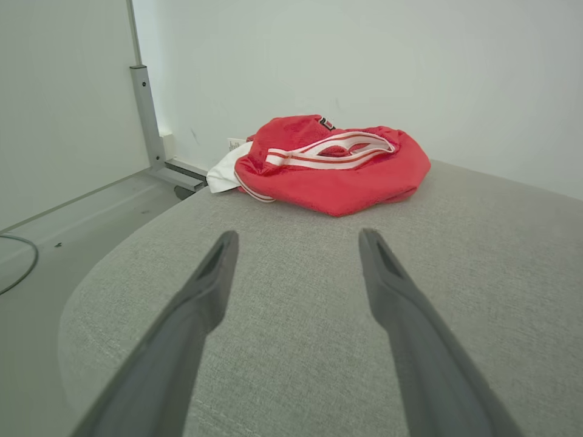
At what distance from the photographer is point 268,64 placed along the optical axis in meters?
0.769

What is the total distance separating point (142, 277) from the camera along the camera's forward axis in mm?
267

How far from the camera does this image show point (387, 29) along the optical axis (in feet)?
2.025

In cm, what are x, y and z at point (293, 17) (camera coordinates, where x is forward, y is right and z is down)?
(69.5, 0.6, -46.6)

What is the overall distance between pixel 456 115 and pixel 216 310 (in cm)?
69.4

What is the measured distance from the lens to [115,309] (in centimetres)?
24.3

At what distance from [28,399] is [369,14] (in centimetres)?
95.4

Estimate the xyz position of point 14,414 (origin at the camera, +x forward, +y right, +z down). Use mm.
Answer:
(432, -440, 310)

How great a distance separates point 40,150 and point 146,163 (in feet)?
0.967

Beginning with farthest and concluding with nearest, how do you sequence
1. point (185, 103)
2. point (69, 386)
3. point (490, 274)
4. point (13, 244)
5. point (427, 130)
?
point (185, 103)
point (13, 244)
point (427, 130)
point (490, 274)
point (69, 386)

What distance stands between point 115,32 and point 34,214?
52.1cm

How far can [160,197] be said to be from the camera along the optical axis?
1.034 metres

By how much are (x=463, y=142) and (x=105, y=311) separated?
0.699 metres

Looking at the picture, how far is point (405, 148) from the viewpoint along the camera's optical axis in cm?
41.1

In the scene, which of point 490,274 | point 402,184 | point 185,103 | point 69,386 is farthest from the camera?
point 185,103

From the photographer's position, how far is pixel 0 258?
721 mm

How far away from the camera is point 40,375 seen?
19.34 inches

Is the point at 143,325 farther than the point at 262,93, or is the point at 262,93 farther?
the point at 262,93

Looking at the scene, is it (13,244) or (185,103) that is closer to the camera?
(13,244)

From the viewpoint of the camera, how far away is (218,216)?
1.081 feet

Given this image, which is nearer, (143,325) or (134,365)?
(134,365)

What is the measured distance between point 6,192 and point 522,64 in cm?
112.4

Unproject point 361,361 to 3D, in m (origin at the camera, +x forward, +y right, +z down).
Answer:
(0.199, 0.049, 0.099)
